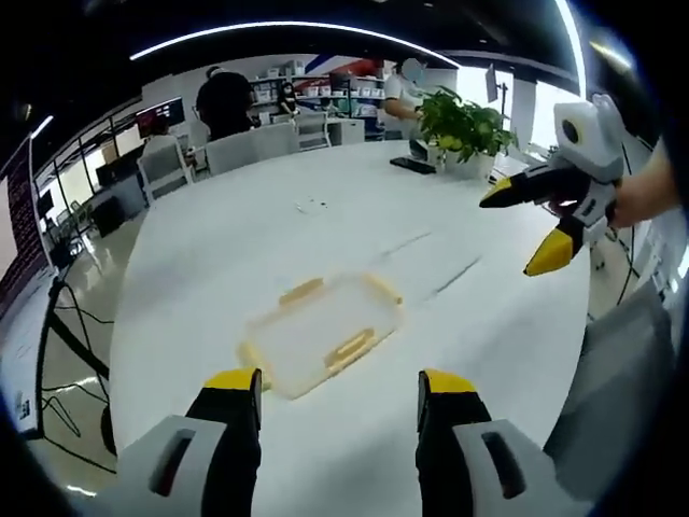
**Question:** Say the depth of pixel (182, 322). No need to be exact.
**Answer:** Approximately 26 centimeters

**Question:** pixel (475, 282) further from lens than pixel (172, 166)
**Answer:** No

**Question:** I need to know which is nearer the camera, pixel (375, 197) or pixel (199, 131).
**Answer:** Pixel (375, 197)

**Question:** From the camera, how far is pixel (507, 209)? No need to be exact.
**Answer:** Approximately 51 centimeters

